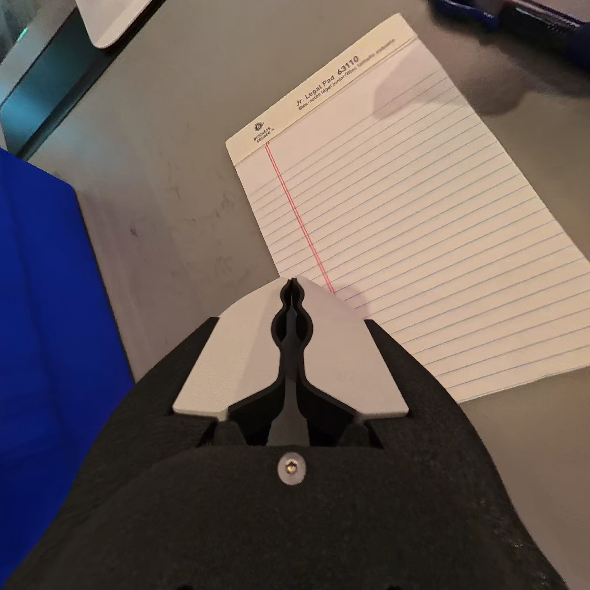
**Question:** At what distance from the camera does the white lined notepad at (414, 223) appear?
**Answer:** approx. 13.1cm

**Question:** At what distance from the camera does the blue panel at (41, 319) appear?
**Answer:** approx. 15.2cm

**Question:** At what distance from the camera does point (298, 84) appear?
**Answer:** approx. 16.5cm

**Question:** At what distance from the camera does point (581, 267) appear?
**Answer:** approx. 10.6cm

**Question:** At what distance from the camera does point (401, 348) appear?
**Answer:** approx. 8.4cm

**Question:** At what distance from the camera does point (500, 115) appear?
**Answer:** approx. 12.3cm

